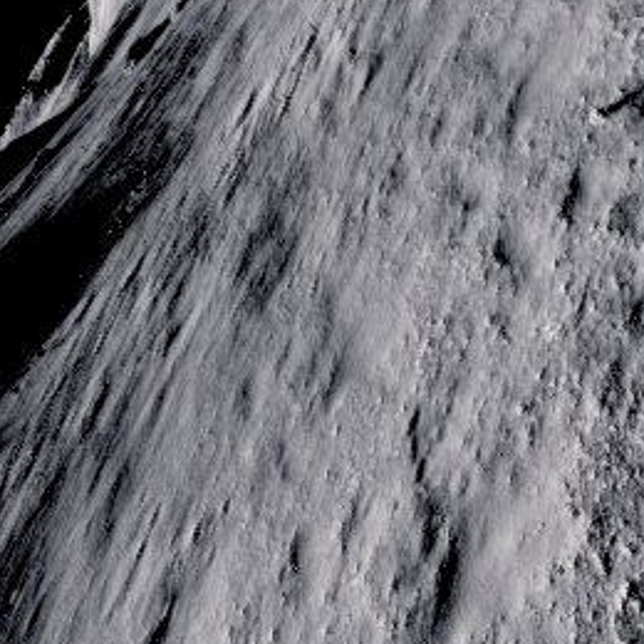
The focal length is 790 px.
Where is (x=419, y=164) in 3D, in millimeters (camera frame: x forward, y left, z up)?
(11312, -1449, 2283)

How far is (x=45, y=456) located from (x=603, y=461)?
17.3m

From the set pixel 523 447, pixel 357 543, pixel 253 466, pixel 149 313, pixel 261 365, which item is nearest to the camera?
pixel 523 447

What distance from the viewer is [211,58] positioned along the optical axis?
1295 inches

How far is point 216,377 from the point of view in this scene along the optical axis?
1431cm

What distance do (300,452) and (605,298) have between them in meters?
4.96

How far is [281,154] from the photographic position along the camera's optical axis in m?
17.8

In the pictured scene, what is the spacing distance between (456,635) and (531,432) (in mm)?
1749

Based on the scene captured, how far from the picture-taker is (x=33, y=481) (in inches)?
808

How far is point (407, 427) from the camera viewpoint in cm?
851

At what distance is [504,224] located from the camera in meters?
8.63

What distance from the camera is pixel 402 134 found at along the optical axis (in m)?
12.4

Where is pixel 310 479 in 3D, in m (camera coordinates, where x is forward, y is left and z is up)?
(9.83, 0.06, -1.87)

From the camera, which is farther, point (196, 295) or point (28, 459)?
point (28, 459)

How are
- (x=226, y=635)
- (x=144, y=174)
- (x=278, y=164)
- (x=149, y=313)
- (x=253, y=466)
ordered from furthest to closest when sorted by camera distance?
(x=144, y=174)
(x=149, y=313)
(x=278, y=164)
(x=253, y=466)
(x=226, y=635)

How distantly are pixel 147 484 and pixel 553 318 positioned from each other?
9.42 m

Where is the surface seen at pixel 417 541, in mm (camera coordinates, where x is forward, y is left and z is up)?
(7477, -929, -2039)

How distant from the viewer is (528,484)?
21.3ft

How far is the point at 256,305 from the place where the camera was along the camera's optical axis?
1443cm

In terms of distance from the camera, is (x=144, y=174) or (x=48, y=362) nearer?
(x=48, y=362)

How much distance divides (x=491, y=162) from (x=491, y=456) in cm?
407

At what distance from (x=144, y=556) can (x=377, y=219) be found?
20.8 ft

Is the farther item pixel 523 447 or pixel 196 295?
pixel 196 295
